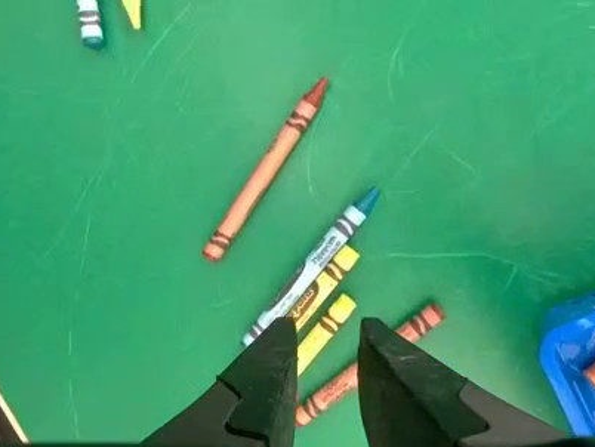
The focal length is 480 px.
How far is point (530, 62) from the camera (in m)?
0.185
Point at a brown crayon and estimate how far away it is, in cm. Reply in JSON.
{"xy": [308, 108], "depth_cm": 19.7}
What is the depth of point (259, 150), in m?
0.209
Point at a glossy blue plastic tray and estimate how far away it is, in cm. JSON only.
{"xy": [591, 324], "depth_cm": 14.1}
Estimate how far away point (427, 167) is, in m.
0.197
